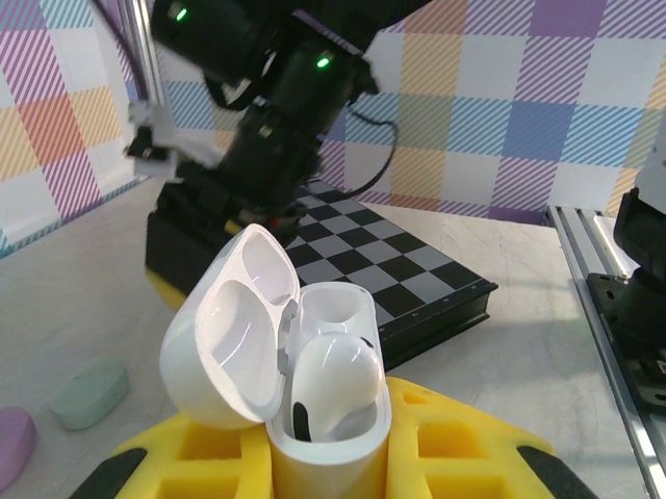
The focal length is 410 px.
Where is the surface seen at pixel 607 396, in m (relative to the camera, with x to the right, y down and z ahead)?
(0.239, 0.124, 0.344)

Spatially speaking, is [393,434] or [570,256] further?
[570,256]

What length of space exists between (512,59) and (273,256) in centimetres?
63.3

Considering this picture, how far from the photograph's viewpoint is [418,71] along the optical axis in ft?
2.095

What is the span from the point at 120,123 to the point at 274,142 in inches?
24.12

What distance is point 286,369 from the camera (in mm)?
77

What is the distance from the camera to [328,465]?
0.196 feet

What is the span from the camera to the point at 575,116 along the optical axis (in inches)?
23.84

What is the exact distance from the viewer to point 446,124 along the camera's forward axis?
0.664 meters

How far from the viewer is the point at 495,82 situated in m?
0.615

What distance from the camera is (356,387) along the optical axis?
0.067m

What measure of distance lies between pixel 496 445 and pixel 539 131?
678 millimetres

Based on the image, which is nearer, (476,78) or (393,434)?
(393,434)

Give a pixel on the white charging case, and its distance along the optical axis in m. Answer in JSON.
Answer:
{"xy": [328, 447], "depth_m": 0.062}

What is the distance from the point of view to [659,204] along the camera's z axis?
1.065 ft

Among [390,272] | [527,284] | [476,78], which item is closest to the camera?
[390,272]

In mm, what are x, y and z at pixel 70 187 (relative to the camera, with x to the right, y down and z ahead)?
(-414, -102, 653)
